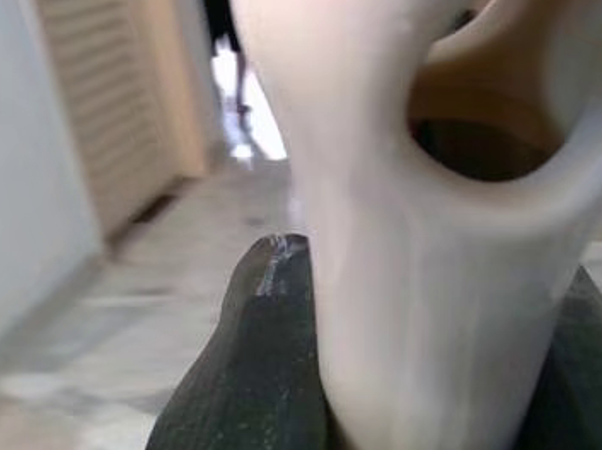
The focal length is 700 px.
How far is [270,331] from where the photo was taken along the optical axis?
0.232ft

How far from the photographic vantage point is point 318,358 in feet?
0.221

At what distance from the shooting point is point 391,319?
0.184 feet

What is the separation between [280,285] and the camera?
2.98 inches

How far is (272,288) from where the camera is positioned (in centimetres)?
7.5

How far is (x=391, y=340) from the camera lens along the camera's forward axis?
0.057m

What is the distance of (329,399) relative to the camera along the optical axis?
2.61 inches

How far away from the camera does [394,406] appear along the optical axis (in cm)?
6.1
